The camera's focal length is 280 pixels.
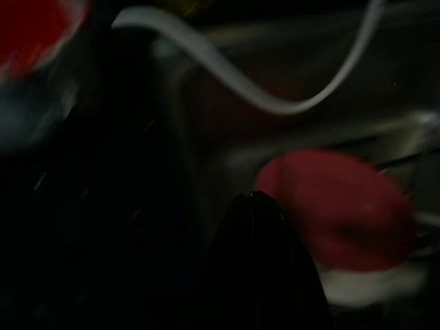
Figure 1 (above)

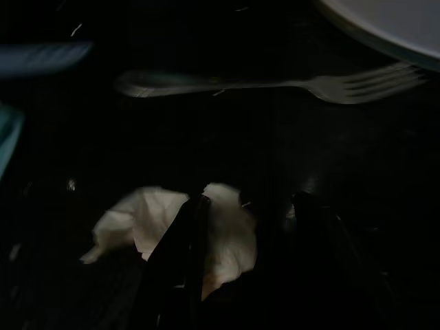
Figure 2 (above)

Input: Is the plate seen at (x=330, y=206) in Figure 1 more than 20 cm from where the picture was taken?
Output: Yes.
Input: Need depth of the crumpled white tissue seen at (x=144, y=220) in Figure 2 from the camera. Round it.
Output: 12 cm.
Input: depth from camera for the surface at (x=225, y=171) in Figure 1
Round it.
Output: 42 cm.
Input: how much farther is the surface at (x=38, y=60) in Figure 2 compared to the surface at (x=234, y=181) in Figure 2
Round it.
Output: 6 cm.
